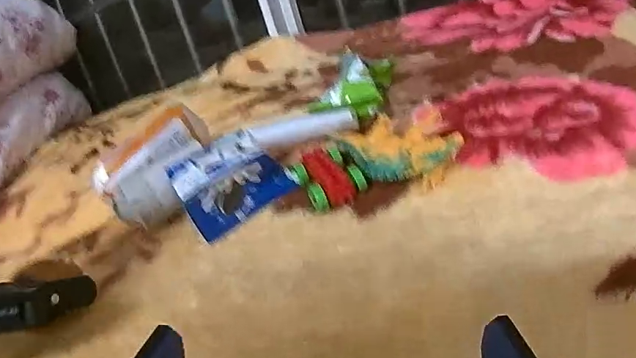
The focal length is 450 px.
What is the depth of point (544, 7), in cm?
53.2
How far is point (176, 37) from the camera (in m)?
0.866
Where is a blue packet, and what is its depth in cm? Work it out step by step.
Pixel: (225, 184)
Endpoints: (185, 208), (266, 155)
Span in pixels = sqrt((266 - 185)^2 + (208 - 155)^2) = 97 px
Actual span ≈ 6.9 cm
Distance = focal length * actual span / span in pixels = 450 * 6.9 / 97 = 32.0 cm
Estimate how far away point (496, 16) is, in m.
0.563
